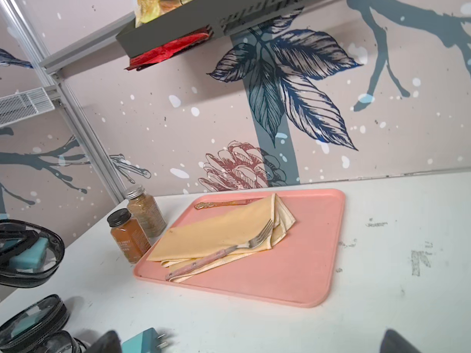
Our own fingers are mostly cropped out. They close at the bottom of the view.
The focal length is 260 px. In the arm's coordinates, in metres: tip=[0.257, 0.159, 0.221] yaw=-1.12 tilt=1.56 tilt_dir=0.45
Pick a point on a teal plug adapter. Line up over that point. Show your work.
Teal plug adapter: pixel (141, 348)
Where the gripper would land: below the image
Error right in the image ≈ -0.199 m
Error up in the image ≈ 0.153 m
Image right, in the arm's axes = (cos(yaw), sin(yaw)) = (cos(-1.12), sin(-1.12)) = (0.436, -0.900)
Image up, in the arm's axes = (-sin(yaw), cos(yaw)) = (0.900, 0.436)
Move = error right × image right + error up × image up = -0.199 × (0.436, -0.900) + 0.153 × (0.900, 0.436) = (0.051, 0.246) m
Goal = tip + move = (0.257, 0.159) + (0.051, 0.246) = (0.308, 0.405) m
Length of the move = √(0.051² + 0.246²) = 0.251 m
Lined up already (within 0.02 m)? 0.251 ≥ 0.02, so no
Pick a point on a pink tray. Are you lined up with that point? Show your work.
Pink tray: pixel (287, 274)
Where the gripper would land: below the image
Error right in the image ≈ 0.003 m
Error up in the image ≈ 0.243 m
Image right, in the arm's axes = (cos(yaw), sin(yaw)) = (cos(-1.12), sin(-1.12)) = (0.436, -0.900)
Image up, in the arm's axes = (-sin(yaw), cos(yaw)) = (0.900, 0.436)
Move = error right × image right + error up × image up = 0.003 × (0.436, -0.900) + 0.243 × (0.900, 0.436) = (0.220, 0.103) m
Goal = tip + move = (0.257, 0.159) + (0.220, 0.103) = (0.477, 0.262) m
Length of the move = √(0.220² + 0.103²) = 0.243 m
Lined up (within 0.02 m)? 0.243 ≥ 0.02, so no
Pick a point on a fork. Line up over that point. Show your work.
Fork: pixel (258, 239)
Where the gripper would land: below the image
Error right in the image ≈ -0.037 m
Error up in the image ≈ 0.327 m
Image right, in the arm's axes = (cos(yaw), sin(yaw)) = (cos(-1.12), sin(-1.12)) = (0.436, -0.900)
Image up, in the arm's axes = (-sin(yaw), cos(yaw)) = (0.900, 0.436)
Move = error right × image right + error up × image up = -0.037 × (0.436, -0.900) + 0.327 × (0.900, 0.436) = (0.278, 0.176) m
Goal = tip + move = (0.257, 0.159) + (0.278, 0.176) = (0.535, 0.335) m
Length of the move = √(0.278² + 0.176²) = 0.329 m
Lined up already (within 0.02 m)? 0.329 ≥ 0.02, so no
